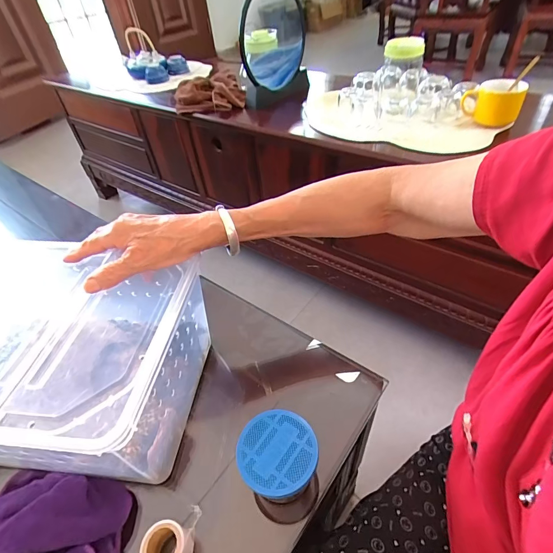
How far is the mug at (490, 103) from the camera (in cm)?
71.8
